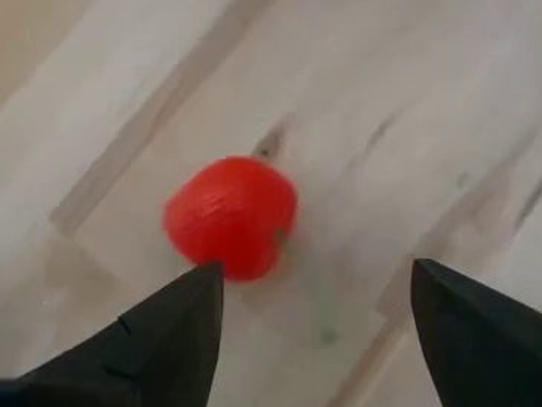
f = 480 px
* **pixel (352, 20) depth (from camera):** 178 millimeters
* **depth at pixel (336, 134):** 171 millimeters
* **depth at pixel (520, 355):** 67 millimeters
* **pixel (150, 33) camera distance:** 184 millimeters
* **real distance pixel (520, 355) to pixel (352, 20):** 143 millimeters
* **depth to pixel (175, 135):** 176 millimeters
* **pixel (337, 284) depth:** 162 millimeters
